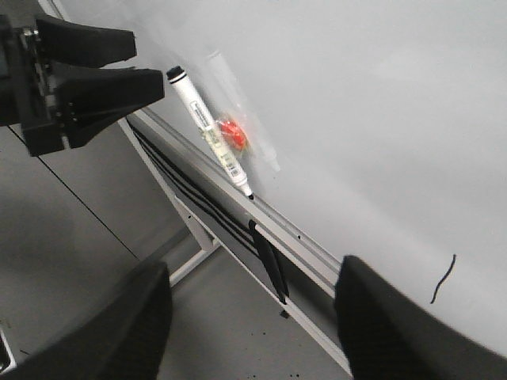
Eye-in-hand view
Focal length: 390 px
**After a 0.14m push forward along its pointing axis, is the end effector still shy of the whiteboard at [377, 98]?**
No.

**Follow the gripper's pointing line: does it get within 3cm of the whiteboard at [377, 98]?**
No.

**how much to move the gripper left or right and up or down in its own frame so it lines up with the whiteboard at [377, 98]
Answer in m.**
Right: 0.054m, up: 0.045m.

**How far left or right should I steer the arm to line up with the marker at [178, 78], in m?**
Left: 0.057m.

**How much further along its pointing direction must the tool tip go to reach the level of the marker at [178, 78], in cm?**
20.8cm.

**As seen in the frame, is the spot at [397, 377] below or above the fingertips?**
Below.

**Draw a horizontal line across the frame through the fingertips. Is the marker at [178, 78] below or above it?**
Above.

